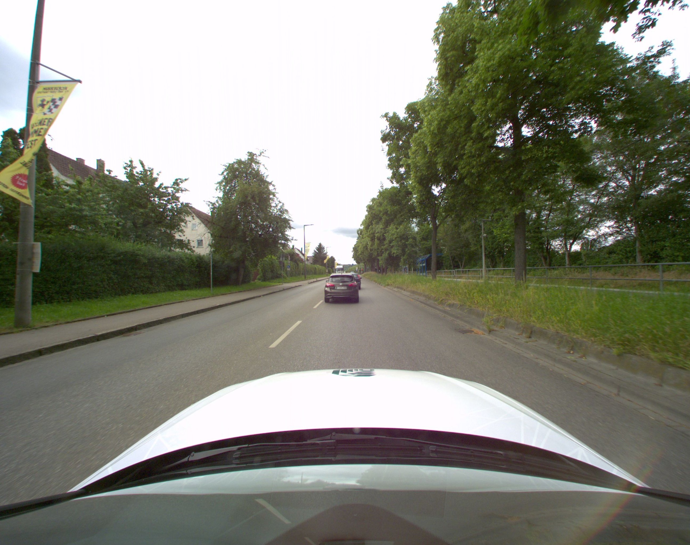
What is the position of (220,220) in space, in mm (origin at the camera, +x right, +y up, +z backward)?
(-11988, 4597, -23977)

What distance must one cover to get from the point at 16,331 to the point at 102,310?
9.79 feet

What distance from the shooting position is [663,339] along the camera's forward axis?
10.7ft

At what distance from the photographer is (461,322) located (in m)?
7.83

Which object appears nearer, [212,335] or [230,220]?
[212,335]

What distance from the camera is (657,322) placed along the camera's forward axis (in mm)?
3433

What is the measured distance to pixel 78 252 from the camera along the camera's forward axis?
11798 millimetres

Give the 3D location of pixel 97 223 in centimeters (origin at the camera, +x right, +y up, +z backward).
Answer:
(-1154, 216, -1179)

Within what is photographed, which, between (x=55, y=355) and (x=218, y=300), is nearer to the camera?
(x=55, y=355)

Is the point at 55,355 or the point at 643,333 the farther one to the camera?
the point at 55,355

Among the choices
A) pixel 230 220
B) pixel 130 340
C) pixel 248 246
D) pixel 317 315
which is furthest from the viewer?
pixel 248 246

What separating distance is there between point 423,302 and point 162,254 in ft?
54.4

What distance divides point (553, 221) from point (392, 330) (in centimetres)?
2571

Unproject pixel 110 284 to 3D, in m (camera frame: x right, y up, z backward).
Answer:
(-12.61, -0.71, -13.58)

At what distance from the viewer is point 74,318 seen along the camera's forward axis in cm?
860

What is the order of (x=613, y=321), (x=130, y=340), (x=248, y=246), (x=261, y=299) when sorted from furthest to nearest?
1. (x=248, y=246)
2. (x=261, y=299)
3. (x=130, y=340)
4. (x=613, y=321)

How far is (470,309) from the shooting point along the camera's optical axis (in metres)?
8.34

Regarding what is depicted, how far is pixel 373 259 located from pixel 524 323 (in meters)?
55.6

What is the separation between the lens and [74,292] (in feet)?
38.7

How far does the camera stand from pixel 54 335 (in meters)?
6.63

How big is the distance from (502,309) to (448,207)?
557cm

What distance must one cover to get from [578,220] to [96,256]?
3888 cm

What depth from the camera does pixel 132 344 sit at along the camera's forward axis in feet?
20.1
